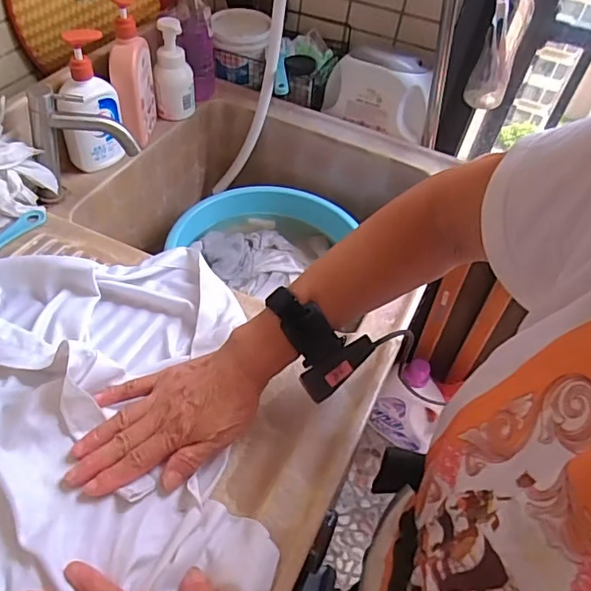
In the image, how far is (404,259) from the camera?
43.3 cm

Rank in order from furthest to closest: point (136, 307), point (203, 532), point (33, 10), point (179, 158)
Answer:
point (179, 158), point (33, 10), point (136, 307), point (203, 532)

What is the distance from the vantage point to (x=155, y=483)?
17.08 inches

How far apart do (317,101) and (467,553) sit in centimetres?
87.7

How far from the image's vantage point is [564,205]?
307mm

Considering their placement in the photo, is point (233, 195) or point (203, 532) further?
point (233, 195)

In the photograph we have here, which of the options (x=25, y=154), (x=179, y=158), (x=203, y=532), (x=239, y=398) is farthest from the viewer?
(x=179, y=158)

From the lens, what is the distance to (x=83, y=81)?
2.389 ft

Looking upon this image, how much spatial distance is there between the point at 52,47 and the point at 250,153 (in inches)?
15.76

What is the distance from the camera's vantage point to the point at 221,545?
40.8 cm

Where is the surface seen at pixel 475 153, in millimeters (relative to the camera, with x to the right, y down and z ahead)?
(356, -291, 1092)

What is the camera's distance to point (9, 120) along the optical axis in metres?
0.67

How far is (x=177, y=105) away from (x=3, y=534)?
0.72 m

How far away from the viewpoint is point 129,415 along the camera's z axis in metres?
0.46

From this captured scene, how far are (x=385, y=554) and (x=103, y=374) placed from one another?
27.6cm

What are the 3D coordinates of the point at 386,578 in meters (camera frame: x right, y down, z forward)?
(0.064, 0.206, 0.410)

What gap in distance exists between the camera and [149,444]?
43.8 centimetres

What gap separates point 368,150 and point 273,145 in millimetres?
184

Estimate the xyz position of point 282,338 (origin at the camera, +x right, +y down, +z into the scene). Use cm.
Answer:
(-1.3, 3.4, 44.8)

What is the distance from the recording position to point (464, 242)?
0.41 metres

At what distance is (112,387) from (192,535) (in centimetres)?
15.1

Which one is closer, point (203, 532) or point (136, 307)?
point (203, 532)
